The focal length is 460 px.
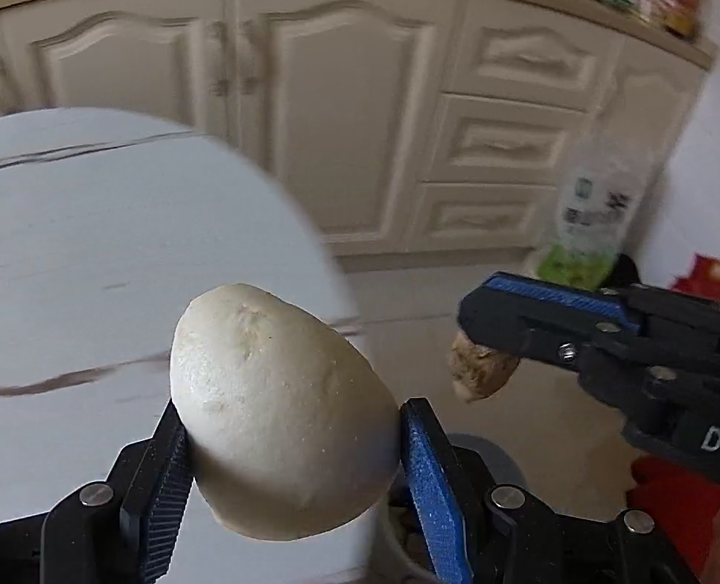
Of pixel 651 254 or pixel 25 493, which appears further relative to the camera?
pixel 651 254

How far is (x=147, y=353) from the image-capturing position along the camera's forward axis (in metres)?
0.209

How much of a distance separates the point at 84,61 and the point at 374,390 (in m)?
0.848

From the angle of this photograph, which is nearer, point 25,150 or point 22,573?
point 22,573

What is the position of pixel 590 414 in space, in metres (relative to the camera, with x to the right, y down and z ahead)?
(0.607, 0.318, 1.080)

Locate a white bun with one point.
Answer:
[275,416]

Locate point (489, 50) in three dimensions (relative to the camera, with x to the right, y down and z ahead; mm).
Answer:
(277, -481, 827)

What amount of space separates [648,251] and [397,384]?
0.933m

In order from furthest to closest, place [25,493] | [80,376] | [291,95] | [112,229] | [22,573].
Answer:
1. [291,95]
2. [112,229]
3. [80,376]
4. [25,493]
5. [22,573]

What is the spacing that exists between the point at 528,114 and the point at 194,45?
2.396 feet

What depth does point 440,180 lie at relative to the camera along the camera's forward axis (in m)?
1.070

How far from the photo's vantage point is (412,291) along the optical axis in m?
1.243

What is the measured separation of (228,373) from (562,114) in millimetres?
1112

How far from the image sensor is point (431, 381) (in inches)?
42.19

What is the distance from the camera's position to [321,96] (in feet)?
2.756

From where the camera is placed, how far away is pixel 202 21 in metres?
0.666

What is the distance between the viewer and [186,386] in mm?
104

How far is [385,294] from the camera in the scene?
1.218 metres
